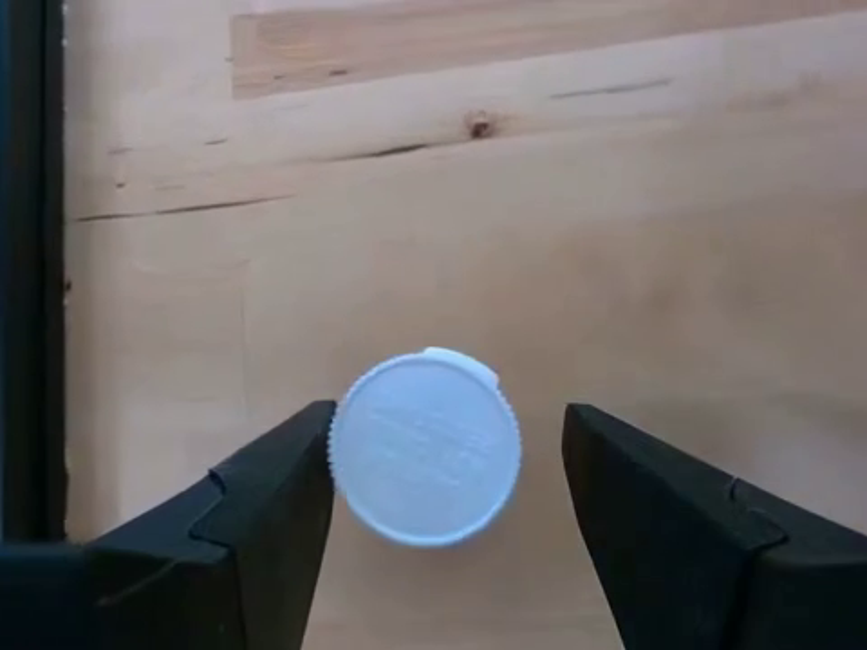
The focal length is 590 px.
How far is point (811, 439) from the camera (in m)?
0.134
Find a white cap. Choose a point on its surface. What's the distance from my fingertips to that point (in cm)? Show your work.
Where the fingertips would meet: pixel (462, 432), depth ≈ 11.0 cm
White cap: pixel (423, 436), depth ≈ 8.4 cm
Forward = object depth - fingertip depth = 8.4 - 11.0 = -2.6 cm
Right of the fingertips ≈ -0.8 cm
Down from the fingertips ≈ -0.4 cm
Straight-line distance = √(forward² + right² + down²) = √((-2.6)² + (-0.8)² + (-0.4)²) = 2.7 cm
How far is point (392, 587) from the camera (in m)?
0.148
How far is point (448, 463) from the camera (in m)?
0.083
